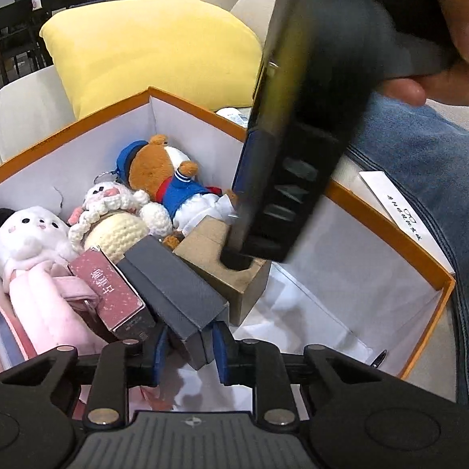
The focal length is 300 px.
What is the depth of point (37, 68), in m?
2.229
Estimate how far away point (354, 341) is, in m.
0.198
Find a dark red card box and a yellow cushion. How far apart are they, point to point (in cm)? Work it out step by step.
Dark red card box: pixel (122, 311), depth ≈ 14.8 cm
Yellow cushion: pixel (185, 46), depth ≈ 40.9 cm
Difference across the image ≈ 38.2 cm
Depth difference = 40.9 − 14.8 = 26.1 cm
Total distance = √(difference across the image² + depth difference²) = √(38.2² + 26.1²) = 46.3 cm
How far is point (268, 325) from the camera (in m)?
0.223
